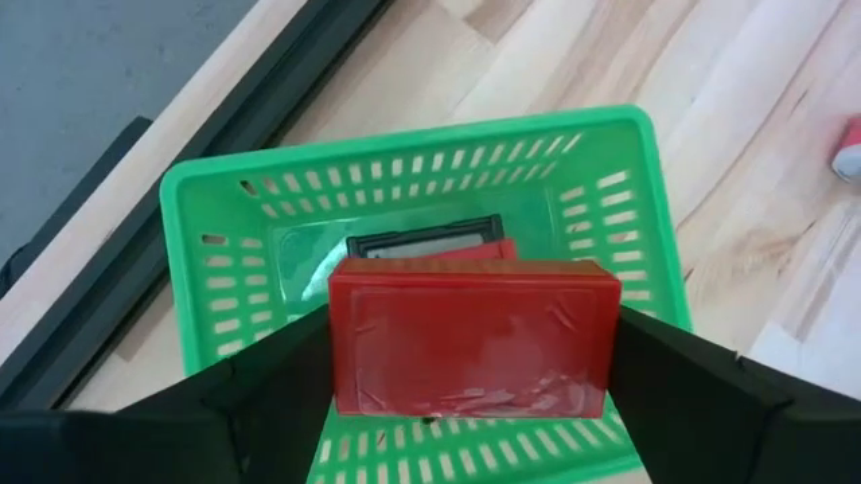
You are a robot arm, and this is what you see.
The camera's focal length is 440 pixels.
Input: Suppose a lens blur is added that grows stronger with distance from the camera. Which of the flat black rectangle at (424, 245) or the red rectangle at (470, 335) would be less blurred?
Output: the red rectangle
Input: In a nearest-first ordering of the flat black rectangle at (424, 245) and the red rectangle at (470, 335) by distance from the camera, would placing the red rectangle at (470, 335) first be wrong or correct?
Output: correct
